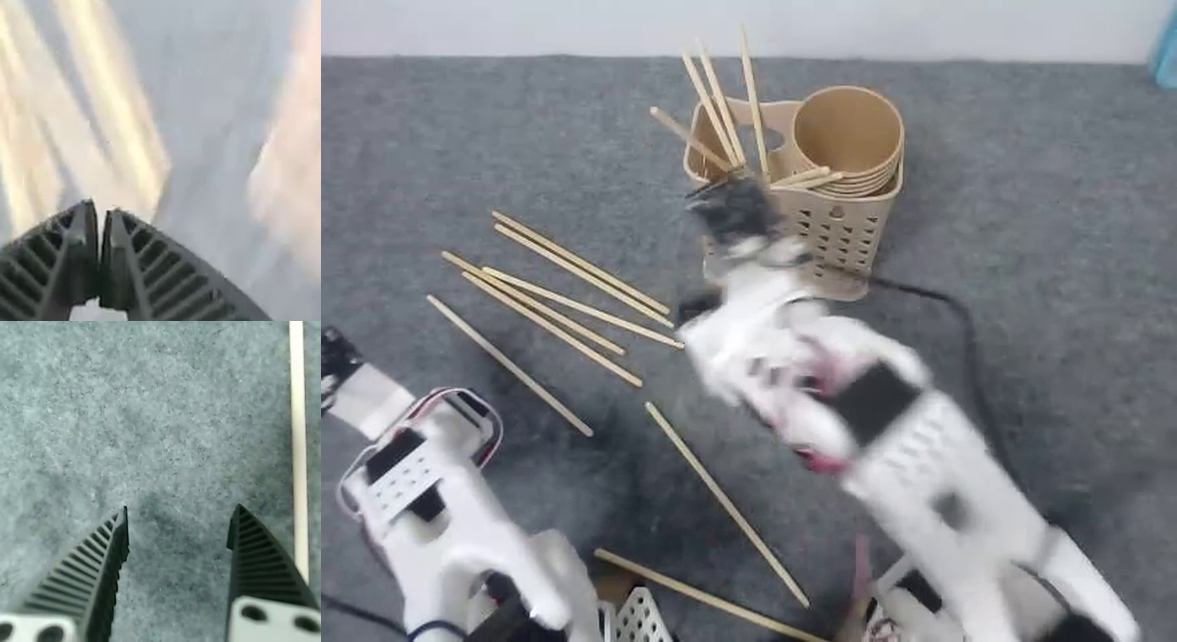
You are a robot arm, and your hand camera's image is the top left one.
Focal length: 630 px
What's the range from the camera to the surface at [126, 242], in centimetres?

roughly 12 centimetres

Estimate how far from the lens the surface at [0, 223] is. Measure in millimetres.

roughly 309 millimetres

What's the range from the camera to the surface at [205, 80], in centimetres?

roughly 34 centimetres

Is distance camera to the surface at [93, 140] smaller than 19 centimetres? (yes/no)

no

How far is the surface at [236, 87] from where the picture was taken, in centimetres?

roughly 34 centimetres

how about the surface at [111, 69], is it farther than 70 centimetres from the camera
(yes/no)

no

